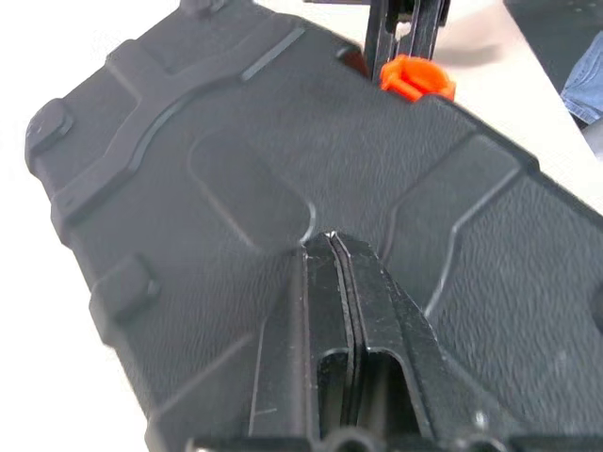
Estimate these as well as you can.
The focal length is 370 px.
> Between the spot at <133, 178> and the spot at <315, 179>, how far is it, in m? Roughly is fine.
They're about 0.07m apart.
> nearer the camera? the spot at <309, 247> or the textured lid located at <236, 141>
The spot at <309, 247>.
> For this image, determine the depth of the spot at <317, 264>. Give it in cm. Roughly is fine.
It's about 8cm away.
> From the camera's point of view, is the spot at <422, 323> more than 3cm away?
Yes.
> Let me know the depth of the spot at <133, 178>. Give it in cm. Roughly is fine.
I'd estimate 14cm.
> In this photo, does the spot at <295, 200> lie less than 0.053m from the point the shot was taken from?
No.
